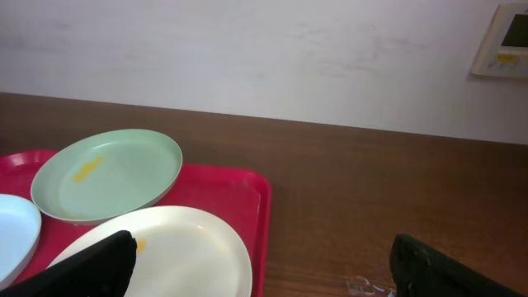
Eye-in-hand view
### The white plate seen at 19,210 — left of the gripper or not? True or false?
true

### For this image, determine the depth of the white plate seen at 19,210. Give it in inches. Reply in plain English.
Looks like 12.3in.

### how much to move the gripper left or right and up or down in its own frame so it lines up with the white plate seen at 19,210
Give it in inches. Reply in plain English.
Go 11.3in to the left and 5.0in down.

